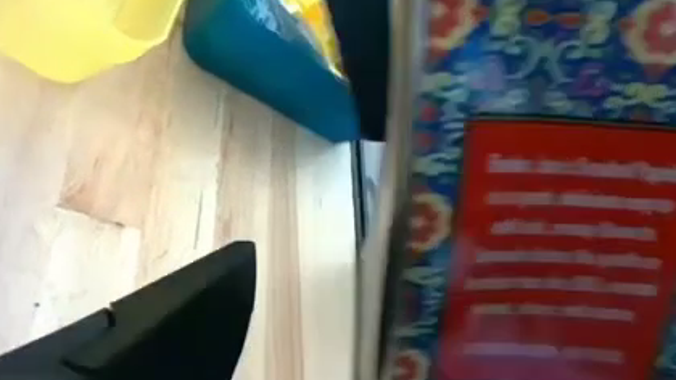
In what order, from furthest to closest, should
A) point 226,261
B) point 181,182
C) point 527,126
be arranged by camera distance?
point 181,182 → point 226,261 → point 527,126

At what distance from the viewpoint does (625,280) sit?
2.47 inches

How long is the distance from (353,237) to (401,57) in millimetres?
385

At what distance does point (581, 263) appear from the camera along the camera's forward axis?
62mm

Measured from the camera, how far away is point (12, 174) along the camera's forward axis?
25.3 cm

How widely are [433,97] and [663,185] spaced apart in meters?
0.029

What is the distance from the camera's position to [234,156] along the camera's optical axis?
1.193ft

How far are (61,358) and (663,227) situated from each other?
7.3 cm

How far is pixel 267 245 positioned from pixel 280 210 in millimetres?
32

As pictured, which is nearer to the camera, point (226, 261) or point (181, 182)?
point (226, 261)

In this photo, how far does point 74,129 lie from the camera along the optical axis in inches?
11.11

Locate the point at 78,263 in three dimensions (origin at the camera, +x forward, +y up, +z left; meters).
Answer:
(0.263, -0.035, 0.123)

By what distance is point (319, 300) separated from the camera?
38.3 cm

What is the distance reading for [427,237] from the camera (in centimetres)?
6.2

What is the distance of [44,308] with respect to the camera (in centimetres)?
24.5

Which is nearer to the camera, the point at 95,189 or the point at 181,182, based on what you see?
the point at 95,189

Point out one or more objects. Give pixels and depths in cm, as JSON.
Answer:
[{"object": "blue flowered label", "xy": [578, 198], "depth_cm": 5.9}]

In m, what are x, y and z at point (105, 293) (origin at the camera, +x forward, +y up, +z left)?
(0.268, -0.050, 0.113)
